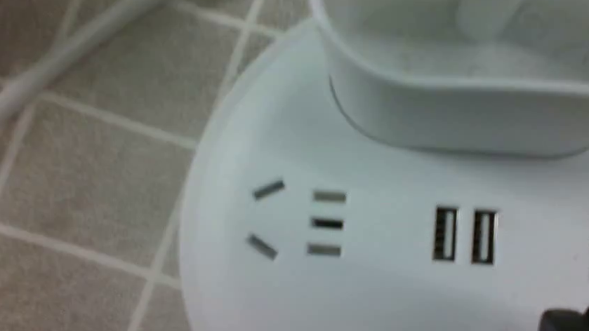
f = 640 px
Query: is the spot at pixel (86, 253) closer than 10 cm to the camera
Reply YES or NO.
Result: NO
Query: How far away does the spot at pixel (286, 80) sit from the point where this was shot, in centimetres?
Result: 15.4 cm
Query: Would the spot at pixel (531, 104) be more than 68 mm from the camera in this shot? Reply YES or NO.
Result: YES
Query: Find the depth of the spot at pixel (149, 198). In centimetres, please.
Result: 18.2 cm
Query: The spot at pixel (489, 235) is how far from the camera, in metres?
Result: 0.140 m
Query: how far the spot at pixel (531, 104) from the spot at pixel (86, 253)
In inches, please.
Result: 5.1 in
